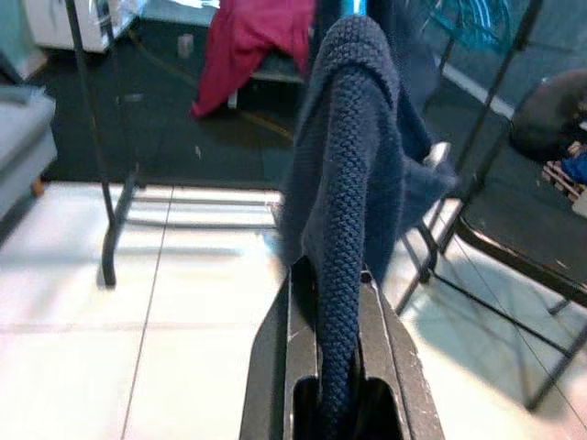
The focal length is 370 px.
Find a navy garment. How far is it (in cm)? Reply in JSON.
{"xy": [358, 188], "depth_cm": 7.2}
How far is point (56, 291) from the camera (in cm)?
95.3
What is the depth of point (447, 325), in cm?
108.6
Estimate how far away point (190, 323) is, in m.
0.944
